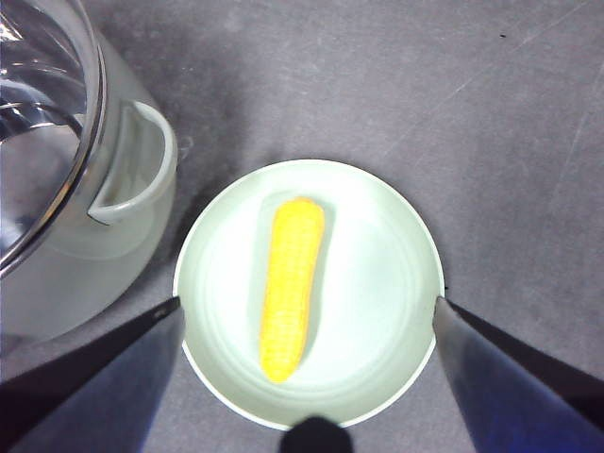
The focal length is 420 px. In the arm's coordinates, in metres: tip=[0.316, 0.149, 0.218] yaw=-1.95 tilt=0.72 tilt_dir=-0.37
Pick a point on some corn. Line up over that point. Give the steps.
Corn: at (291, 283)
Spot straight below the gripper: (308, 349)
Gap right in the image ≈ -0.013 m
Gap up in the image ≈ 0.043 m
Image right, in the arm's axes = (cos(yaw), sin(yaw)) = (cos(-1.95), sin(-1.95)) = (-0.370, -0.929)
Image up, in the arm's axes = (-sin(yaw), cos(yaw)) = (0.929, -0.370)
Move = gap right × image right + gap up × image up = -0.013 × (-0.370, -0.929) + 0.043 × (0.929, -0.370) = (0.045, -0.004) m
Goal = tip + move = (0.316, 0.149) + (0.045, -0.004) = (0.361, 0.145) m
Distance to move = √(0.045² + (-0.004)²) = 0.045 m
Lined up to begin with (within 0.02 m)? 0.045 ≥ 0.02, so no
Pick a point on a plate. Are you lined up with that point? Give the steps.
Plate: at (377, 283)
Spot straight below the gripper: (308, 349)
Gap right in the image ≈ 0.055 m
Gap up in the image ≈ 0.051 m
Image right, in the arm's axes = (cos(yaw), sin(yaw)) = (cos(-1.95), sin(-1.95)) = (-0.370, -0.929)
Image up, in the arm's axes = (-sin(yaw), cos(yaw)) = (0.929, -0.370)
Move = gap right × image right + gap up × image up = 0.055 × (-0.370, -0.929) + 0.051 × (0.929, -0.370) = (0.027, -0.070) m
Goal = tip + move = (0.316, 0.149) + (0.027, -0.070) = (0.343, 0.079) m
Distance to move = √(0.027² + (-0.070)²) = 0.075 m
Lined up (within 0.02 m)? 0.075 ≥ 0.02, so no
